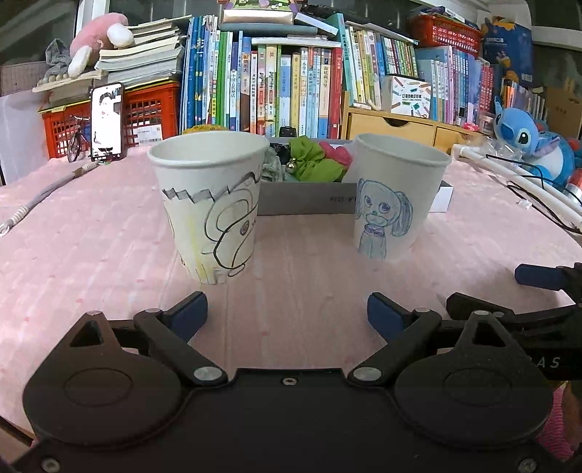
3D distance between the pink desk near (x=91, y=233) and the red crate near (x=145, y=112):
386 mm
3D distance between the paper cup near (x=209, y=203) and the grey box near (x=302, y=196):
131 mm
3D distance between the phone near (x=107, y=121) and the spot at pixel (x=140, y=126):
84 mm
